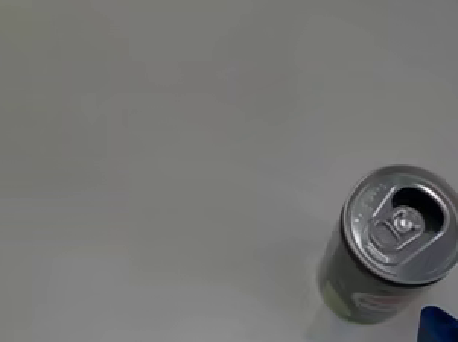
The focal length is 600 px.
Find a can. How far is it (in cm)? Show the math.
Pixel: (393, 234)
Edge pixels: (350, 197), (422, 287)
Size in the image = sqrt((422 - 350)^2 + (287 - 197)^2) = 115 px
Actual size ≈ 4.6 cm
Depth = focal length * actual size / size in the image = 600 * 4.6 / 115 = 24.0 cm
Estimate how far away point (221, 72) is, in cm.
40.8
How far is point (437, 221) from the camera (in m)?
0.254
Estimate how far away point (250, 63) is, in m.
0.409
